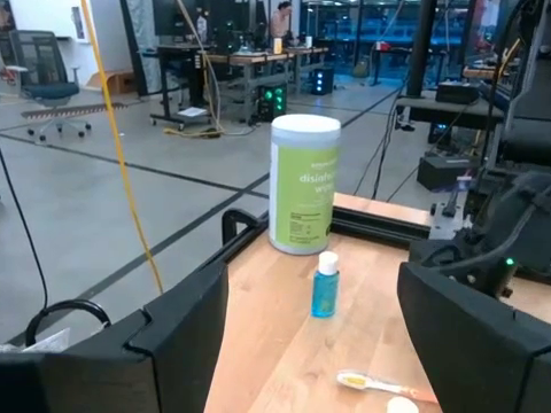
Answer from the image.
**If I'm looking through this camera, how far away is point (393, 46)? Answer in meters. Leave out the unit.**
5.478

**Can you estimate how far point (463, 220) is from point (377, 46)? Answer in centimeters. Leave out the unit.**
544.4

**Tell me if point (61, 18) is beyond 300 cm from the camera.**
yep

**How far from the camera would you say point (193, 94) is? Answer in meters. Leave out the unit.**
4.714

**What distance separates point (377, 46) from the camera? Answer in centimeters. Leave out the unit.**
544.5

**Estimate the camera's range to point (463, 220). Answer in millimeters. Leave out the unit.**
681

